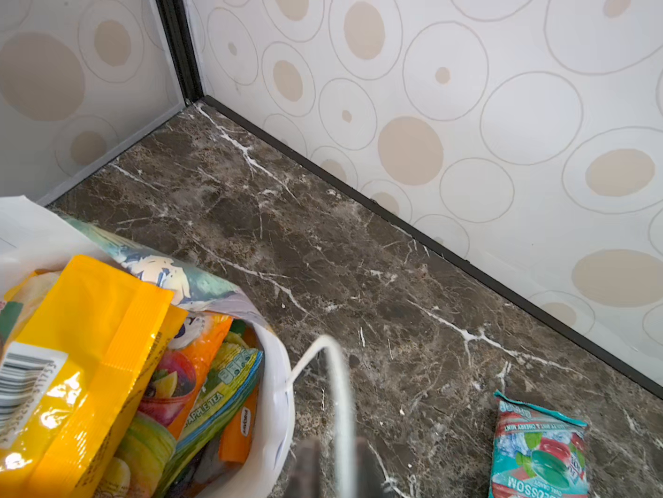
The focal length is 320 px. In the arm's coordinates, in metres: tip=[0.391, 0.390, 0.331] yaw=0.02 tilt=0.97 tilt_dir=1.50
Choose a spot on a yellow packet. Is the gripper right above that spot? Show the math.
Yellow packet: pixel (79, 361)
Spot straight below the gripper: (297, 463)
Error right in the image ≈ -0.110 m
Error up in the image ≈ 0.039 m
Image right, in the arm's axes = (cos(yaw), sin(yaw)) = (cos(0.02), sin(0.02)) = (1.000, 0.020)
Image up, in the arm's axes = (-sin(yaw), cos(yaw)) = (-0.020, 1.000)
Move = error right × image right + error up × image up = -0.110 × (1.000, 0.020) + 0.039 × (-0.020, 1.000) = (-0.111, 0.037) m
Target = tip + move = (0.391, 0.390) + (-0.111, 0.037) = (0.280, 0.427) m
Length of the move = √((-0.111)² + 0.037²) = 0.117 m
Lined up (within 0.02 m)? 0.117 ≥ 0.02, so no
